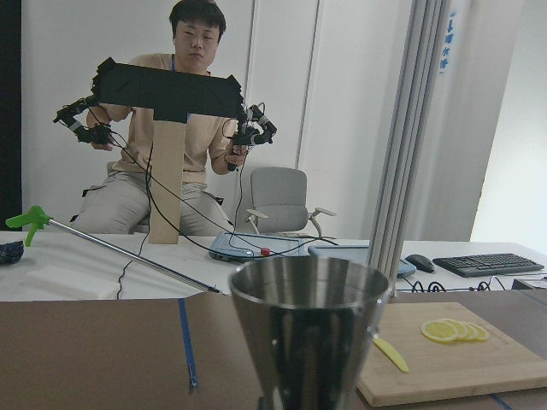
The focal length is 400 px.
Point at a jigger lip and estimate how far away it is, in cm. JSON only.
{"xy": [379, 296], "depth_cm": 22.7}
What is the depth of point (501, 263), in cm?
144.7
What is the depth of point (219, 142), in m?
1.728
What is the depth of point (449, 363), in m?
0.581
